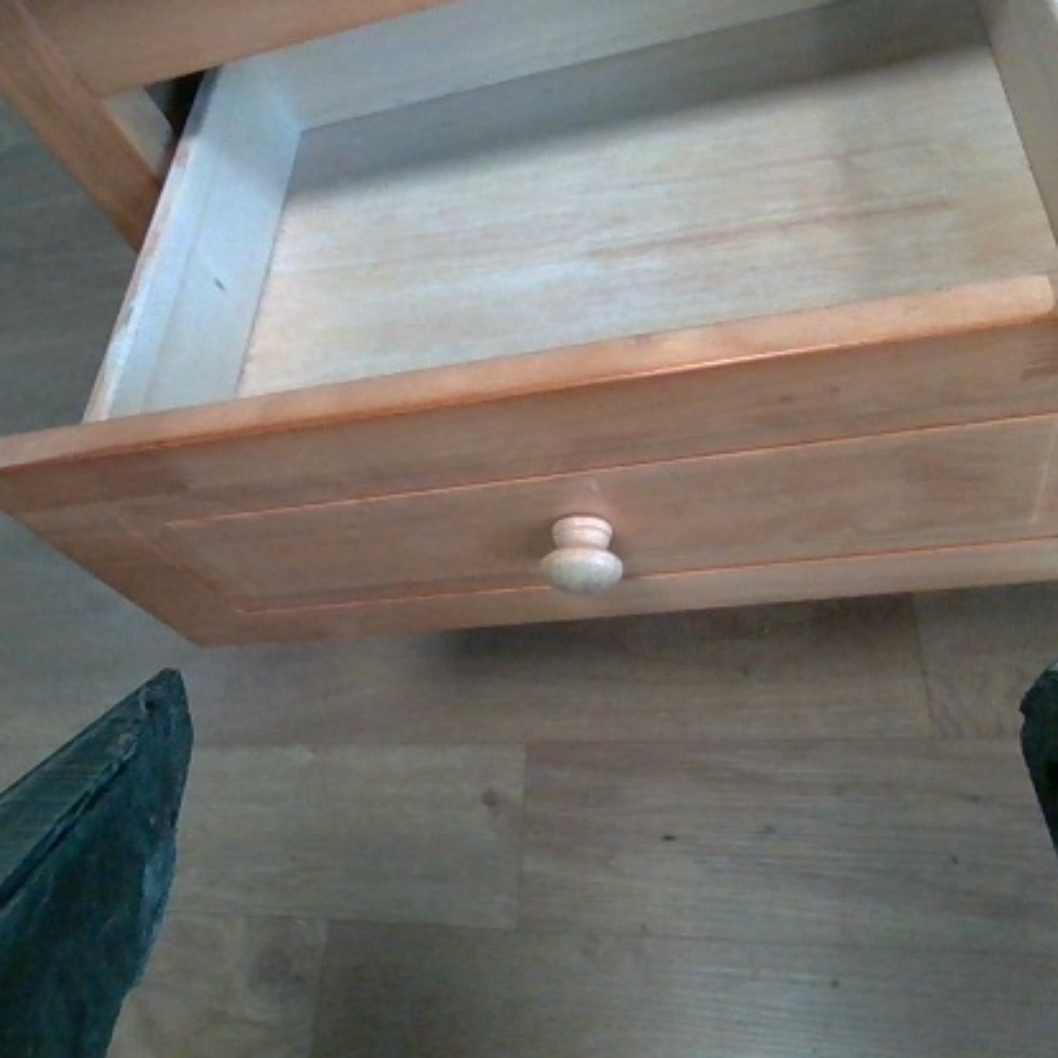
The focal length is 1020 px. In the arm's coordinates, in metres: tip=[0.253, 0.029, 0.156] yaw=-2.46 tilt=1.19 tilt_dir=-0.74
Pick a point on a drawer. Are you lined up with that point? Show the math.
Drawer: at (704, 480)
Going straight down, the gripper lands: below the image
Error right in the image ≈ -0.001 m
Error up in the image ≈ 0.129 m
Image right, in the arm's axes = (cos(yaw), sin(yaw)) = (cos(-2.46), sin(-2.46)) = (-0.777, -0.630)
Image up, in the arm's axes = (-sin(yaw), cos(yaw)) = (0.630, -0.777)
Move = error right × image right + error up × image up = -0.001 × (-0.777, -0.630) + 0.129 × (0.630, -0.777) = (0.082, -0.100) m
New position = tip + move = (0.253, 0.029) + (0.082, -0.100) = (0.335, -0.071) m
Length of the move = √(0.082² + (-0.100)²) = 0.129 m
Lined up (within 0.02 m)? 0.129 ≥ 0.02, so no
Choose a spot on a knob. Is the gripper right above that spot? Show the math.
Knob: at (577, 557)
Going straight down, the gripper lands: below the image
Error right in the image ≈ -0.043 m
Error up in the image ≈ 0.119 m
Image right, in the arm's axes = (cos(yaw), sin(yaw)) = (cos(-2.46), sin(-2.46)) = (-0.777, -0.630)
Image up, in the arm's axes = (-sin(yaw), cos(yaw)) = (0.630, -0.777)
Move = error right × image right + error up × image up = -0.043 × (-0.777, -0.630) + 0.119 × (0.630, -0.777) = (0.108, -0.065) m
New position = tip + move = (0.253, 0.029) + (0.108, -0.065) = (0.361, -0.036) m
Length of the move = √(0.108² + (-0.065)²) = 0.126 m
Lined up (within 0.02 m)? 0.126 ≥ 0.02, so no
